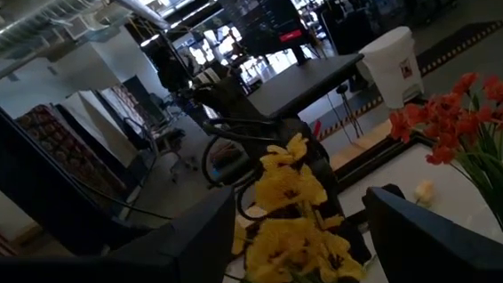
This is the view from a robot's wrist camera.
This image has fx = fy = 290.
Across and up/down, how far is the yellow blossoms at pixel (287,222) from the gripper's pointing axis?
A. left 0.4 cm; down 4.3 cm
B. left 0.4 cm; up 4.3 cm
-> A. left 0.4 cm; down 4.3 cm
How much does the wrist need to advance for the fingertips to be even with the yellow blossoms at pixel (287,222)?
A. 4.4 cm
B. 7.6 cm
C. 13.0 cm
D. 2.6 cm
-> A. 4.4 cm
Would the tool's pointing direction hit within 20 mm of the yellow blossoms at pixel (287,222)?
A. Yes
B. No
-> B. No
